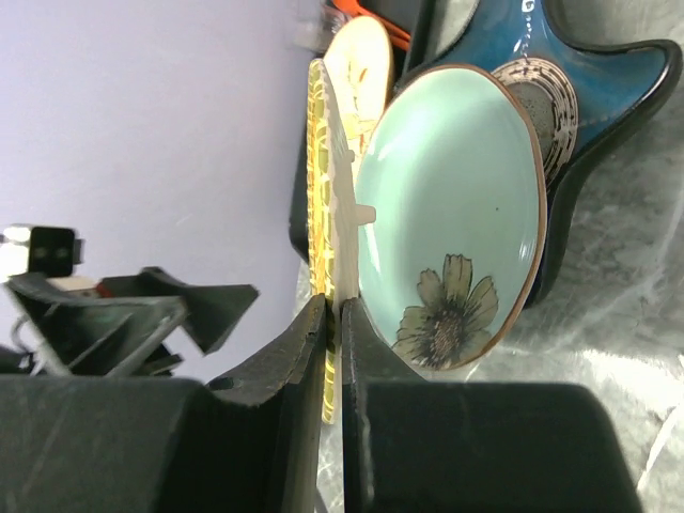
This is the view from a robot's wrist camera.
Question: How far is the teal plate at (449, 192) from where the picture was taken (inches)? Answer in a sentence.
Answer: Looking through the camera, the teal plate at (449, 192) is about 11.1 inches away.

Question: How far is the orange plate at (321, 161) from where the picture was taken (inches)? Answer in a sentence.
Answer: The orange plate at (321, 161) is at a depth of 5.4 inches.

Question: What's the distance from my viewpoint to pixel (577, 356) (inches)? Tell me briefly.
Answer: From the lens, pixel (577, 356) is about 9.7 inches away.

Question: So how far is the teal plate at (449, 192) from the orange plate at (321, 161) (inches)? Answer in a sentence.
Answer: The orange plate at (321, 161) lies at a distance from the teal plate at (449, 192) of about 6.4 inches.

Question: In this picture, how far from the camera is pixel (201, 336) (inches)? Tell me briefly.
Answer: The depth at pixel (201, 336) is 14.3 inches.

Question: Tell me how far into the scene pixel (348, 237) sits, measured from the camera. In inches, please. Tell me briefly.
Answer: The z-distance from the camera to pixel (348, 237) is 5.9 inches.

